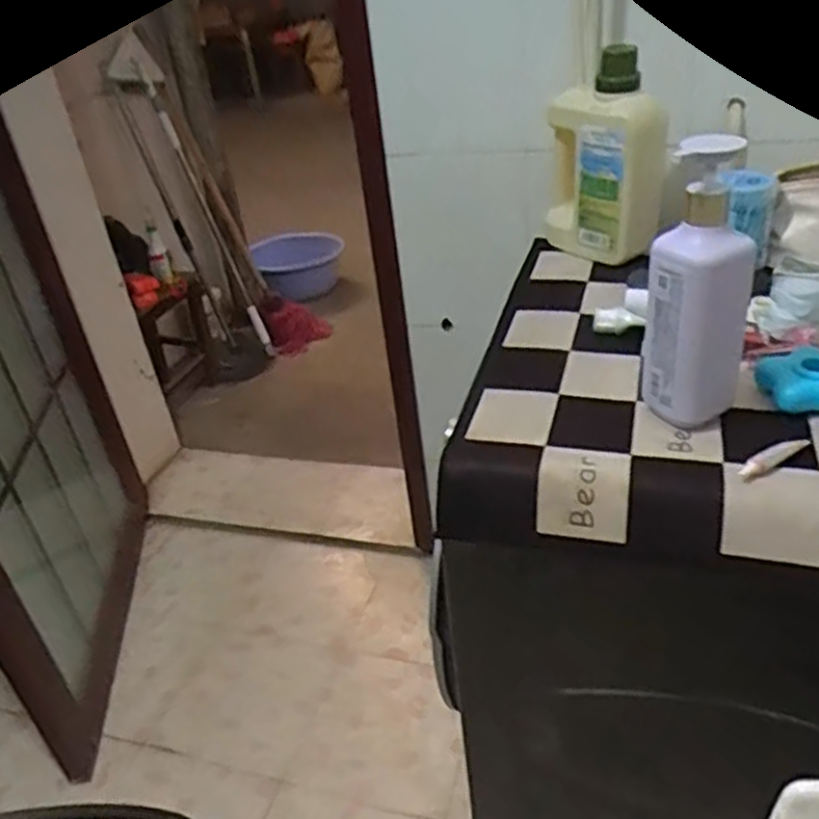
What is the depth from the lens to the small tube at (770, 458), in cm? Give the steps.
Opposite edges: (740, 478), (807, 439)
Real span across the line of sight ≈ 6.9 cm
Span in the image = √((807 − 740)² + (478 − 439)²) = 78 px
Focal length ≈ 760 px
Depth = focal length × real span / span in the image = 760 × 6.9 / 78 = 67.2 cm
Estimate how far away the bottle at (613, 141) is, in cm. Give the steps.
Opposite edges: (612, 44), (606, 264)
Real span across the line of sight ≈ 30.1 cm
Span in the image = √((612 − 606)² + (264 − 44)²) = 220 px
Depth = focal length × real span / span in the image = 760 × 30.1 / 220 = 104.0 cm
